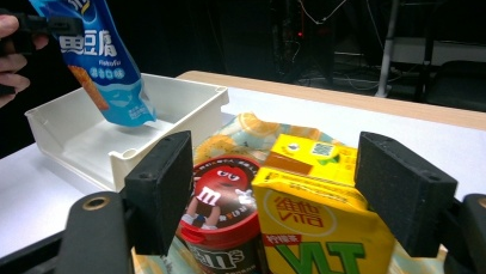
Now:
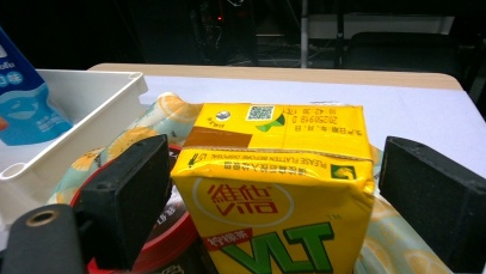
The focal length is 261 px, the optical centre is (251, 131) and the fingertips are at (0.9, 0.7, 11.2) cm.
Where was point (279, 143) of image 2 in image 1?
[332, 176]
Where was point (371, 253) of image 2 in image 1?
out of view
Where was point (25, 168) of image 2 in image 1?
[136, 153]
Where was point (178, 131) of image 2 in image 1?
[250, 142]
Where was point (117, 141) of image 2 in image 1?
[203, 143]
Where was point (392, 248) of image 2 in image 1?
out of view
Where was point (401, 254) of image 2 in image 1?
out of view
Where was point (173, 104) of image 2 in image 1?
[249, 120]
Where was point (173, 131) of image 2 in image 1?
[246, 141]
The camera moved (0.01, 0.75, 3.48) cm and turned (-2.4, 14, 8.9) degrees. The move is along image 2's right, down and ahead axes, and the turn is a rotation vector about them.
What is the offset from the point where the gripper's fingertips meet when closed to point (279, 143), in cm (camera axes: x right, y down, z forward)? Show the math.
In image 1: (332, 176)
Lens distortion: small
Without the rotation = (332, 176) rotated by (2.4, -14, -8.9) degrees = (271, 155)
Shift in y = 155 - 143 = 12 px
Pixels from centre = 155 - 131 = 24 px
Depth = (focal length * move down - pixels from centre * move ahead) / shift = (261 * 0.75 - 24 * 3.48) / 12 = (195.75 - 83.52) / 12 = 112.23 / 12 = 9.4 cm
Right of the camera = (x - centre x) * depth / focal length = (279 - 251) * 9.4 / 261 = 1.0 cm
Down from the camera = (y - centre y) * depth / focal length = (143 - 131) * 9.4 / 261 = 0.4 cm
Offset = (right, down, depth) - fingertips = (1.0, 0.4, 9.4) - (0.9, 0.7, 11.2) = (0.1, -0.3, -1.8) cm
Between the fingers? yes
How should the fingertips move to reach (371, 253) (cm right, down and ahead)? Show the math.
In image 1: out of view, so can't triangulate
Depth ~ 15.7 cm
Right of the camera = (x - centre x) * depth / focal length = (371 - 251) * 15.7 / 261 = 7.2 cm
Down from the camera = (y - centre y) * depth / focal length = (253 - 131) * 15.7 / 261 = 7.3 cm
Offset = (right, down, depth) - fingertips = (7.2, 7.3, 15.7) - (0.9, 0.7, 11.2) = (6.3, 6.6, 4.5) cm
Between the fingers? no
